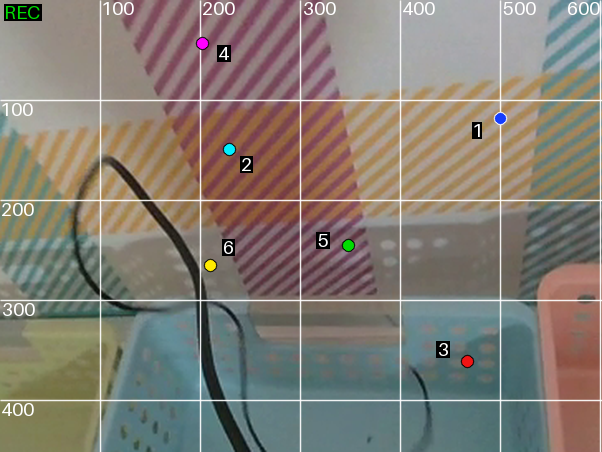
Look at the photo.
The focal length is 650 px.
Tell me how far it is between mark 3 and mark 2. 16.8 cm.
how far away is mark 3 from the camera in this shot 34.6 cm.
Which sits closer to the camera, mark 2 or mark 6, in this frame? Mark 2.
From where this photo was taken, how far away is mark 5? 39.5 cm.
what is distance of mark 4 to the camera 29.2 cm.
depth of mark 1 31.3 cm.
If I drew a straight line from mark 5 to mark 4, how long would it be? 15.7 cm.
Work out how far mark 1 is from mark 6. 20.2 cm.
